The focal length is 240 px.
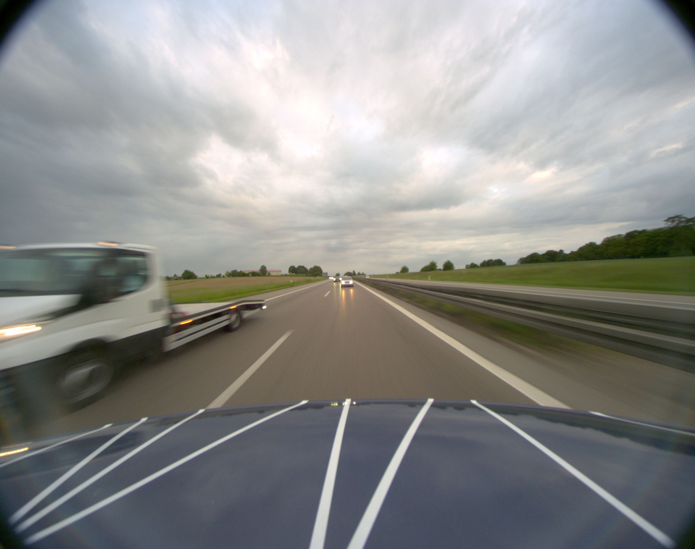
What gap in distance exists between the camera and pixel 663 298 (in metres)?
13.3

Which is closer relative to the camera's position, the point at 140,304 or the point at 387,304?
the point at 140,304

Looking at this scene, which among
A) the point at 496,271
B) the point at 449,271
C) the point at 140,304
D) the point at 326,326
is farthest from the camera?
the point at 449,271

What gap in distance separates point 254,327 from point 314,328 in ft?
6.90

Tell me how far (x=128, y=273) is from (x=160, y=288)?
0.60 m

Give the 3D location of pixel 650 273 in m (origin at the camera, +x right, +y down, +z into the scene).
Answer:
(24.01, -0.34, 19.43)

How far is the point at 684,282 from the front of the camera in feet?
52.2

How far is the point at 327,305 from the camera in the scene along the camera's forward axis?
526 inches

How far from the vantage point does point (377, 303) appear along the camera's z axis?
44.5ft

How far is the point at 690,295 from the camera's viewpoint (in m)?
13.5

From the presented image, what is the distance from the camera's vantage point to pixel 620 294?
51.5 feet

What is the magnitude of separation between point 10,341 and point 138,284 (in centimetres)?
172

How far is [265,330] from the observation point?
302 inches

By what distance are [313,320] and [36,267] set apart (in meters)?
6.64

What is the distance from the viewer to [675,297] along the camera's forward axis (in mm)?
13274

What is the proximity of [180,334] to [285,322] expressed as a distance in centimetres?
443

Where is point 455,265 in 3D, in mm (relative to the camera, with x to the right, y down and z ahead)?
(32350, -3545, 74328)

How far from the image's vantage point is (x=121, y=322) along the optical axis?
139 inches

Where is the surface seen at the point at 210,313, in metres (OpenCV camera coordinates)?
(-3.68, 0.95, 6.47)

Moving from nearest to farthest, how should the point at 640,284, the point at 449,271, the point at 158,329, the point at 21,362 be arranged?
the point at 21,362 < the point at 158,329 < the point at 640,284 < the point at 449,271

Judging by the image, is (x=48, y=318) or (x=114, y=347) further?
(x=114, y=347)

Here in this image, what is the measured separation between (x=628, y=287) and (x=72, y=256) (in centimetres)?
2867
